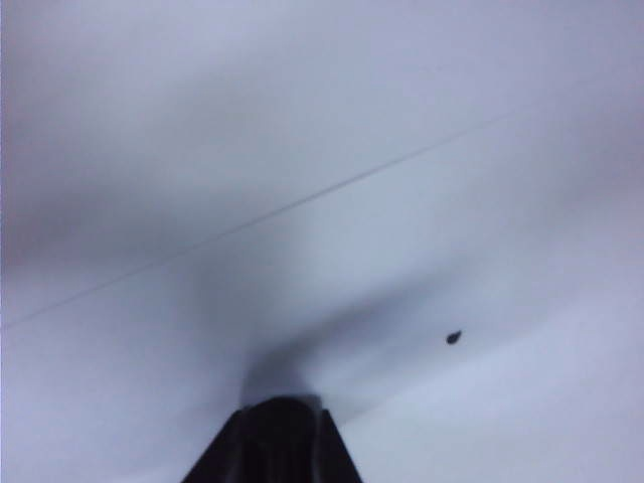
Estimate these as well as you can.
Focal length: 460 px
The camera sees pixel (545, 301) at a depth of 4.0 inches.
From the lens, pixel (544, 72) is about 3.4 inches away.
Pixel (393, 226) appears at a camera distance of 3.6 inches.
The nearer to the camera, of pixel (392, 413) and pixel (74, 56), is pixel (74, 56).
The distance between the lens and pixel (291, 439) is 3.5 inches.
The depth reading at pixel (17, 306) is 3.5 inches.
